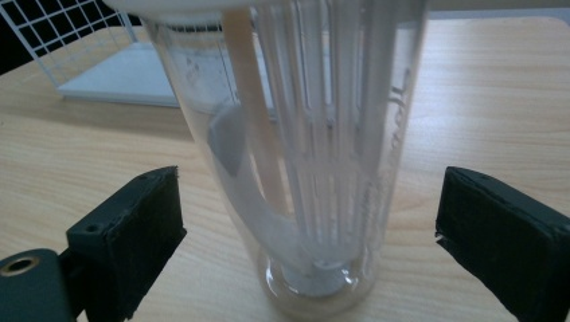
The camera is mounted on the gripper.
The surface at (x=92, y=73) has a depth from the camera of 0.417 m.
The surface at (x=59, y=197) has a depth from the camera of 0.246 m.
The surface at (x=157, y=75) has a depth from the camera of 0.370 m.
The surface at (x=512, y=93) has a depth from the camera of 0.261 m.
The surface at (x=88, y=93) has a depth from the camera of 0.375 m.
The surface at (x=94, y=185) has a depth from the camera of 0.250 m.
